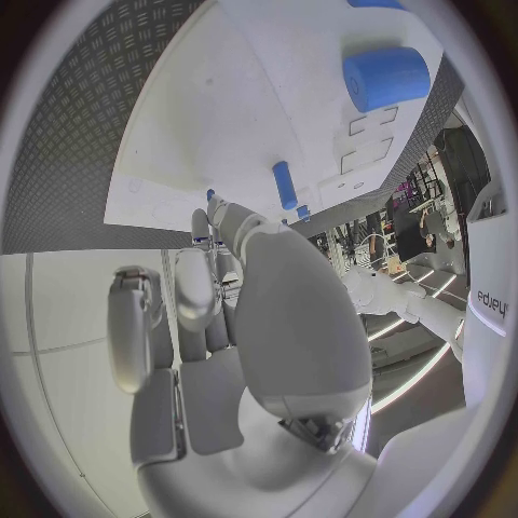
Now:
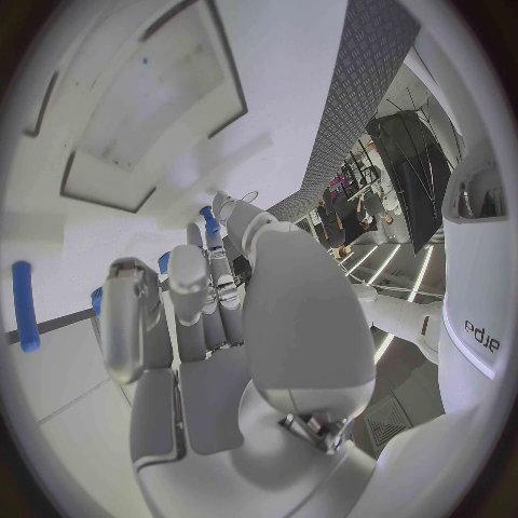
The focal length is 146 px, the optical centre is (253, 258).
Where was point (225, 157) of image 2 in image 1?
[363, 163]
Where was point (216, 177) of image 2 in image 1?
[356, 170]
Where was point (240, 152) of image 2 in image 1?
[367, 162]
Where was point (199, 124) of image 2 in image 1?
[373, 156]
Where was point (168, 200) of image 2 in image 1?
[336, 173]
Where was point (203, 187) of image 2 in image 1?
[349, 173]
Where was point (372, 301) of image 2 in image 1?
[421, 298]
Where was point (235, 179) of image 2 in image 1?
[359, 173]
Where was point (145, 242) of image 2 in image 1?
[306, 191]
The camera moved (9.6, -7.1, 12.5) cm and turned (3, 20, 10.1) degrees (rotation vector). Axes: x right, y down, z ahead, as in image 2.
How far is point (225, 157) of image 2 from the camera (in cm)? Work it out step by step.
In image 1: (363, 163)
Lens distortion: too large to triangulate
Estimated depth ≈ 8.7 cm
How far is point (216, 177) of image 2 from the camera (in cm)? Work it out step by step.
In image 1: (356, 170)
Lens distortion: too large to triangulate
Estimated depth ≈ 10.0 cm
